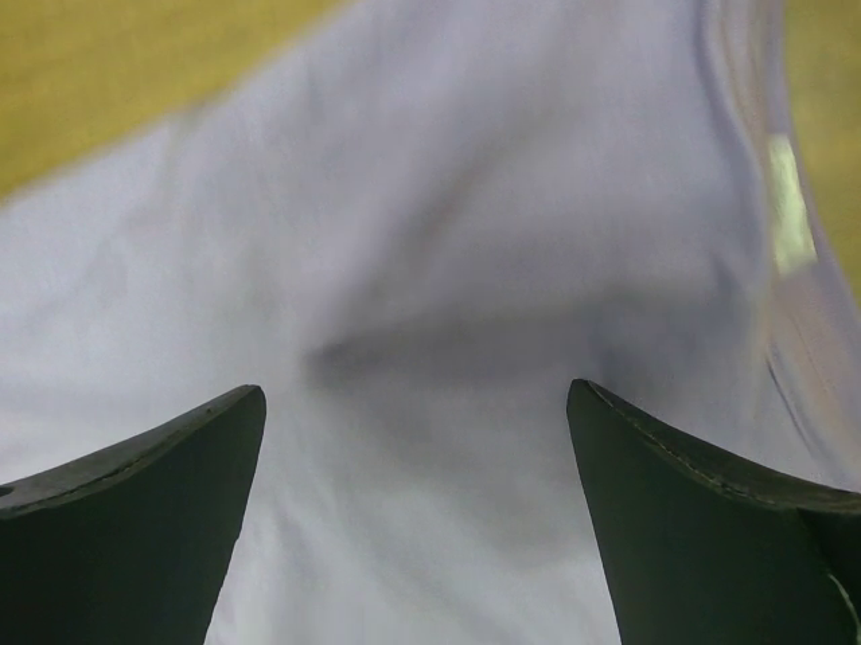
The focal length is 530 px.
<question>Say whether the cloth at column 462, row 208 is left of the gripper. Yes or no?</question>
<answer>No</answer>
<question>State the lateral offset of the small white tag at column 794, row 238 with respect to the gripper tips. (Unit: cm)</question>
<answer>9.5 centimeters to the right</answer>
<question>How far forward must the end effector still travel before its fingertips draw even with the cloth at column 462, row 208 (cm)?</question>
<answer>3.9 centimeters</answer>
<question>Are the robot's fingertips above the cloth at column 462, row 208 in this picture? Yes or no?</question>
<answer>No</answer>
